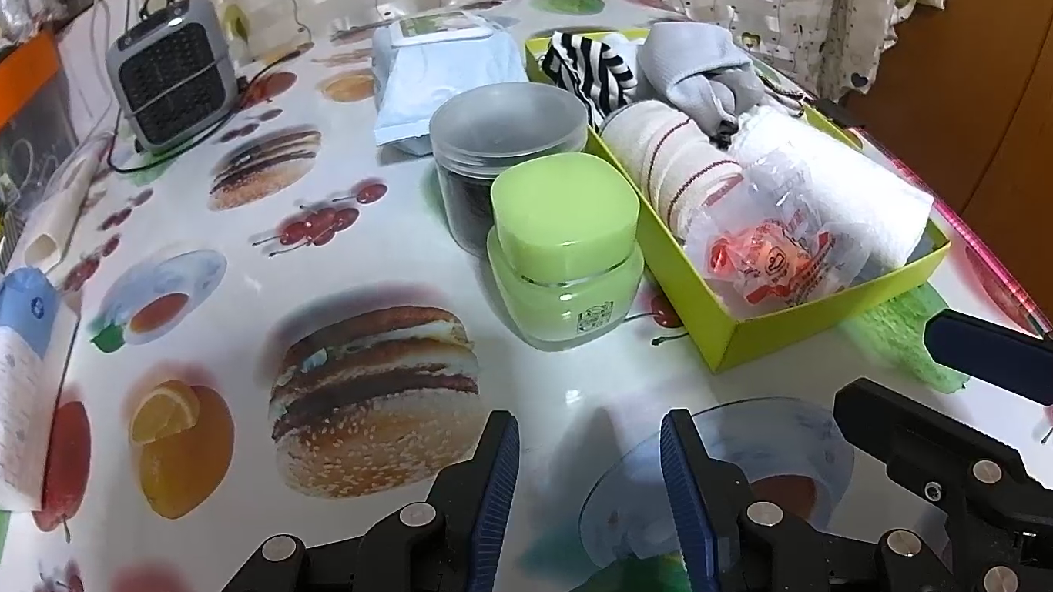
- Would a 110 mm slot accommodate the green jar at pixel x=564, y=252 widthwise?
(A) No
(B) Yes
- B
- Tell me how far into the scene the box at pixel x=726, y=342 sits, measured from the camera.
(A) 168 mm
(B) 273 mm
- A
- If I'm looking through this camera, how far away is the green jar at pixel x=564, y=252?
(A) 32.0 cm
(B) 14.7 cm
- B
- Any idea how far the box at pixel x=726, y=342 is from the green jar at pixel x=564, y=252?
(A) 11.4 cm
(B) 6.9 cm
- B
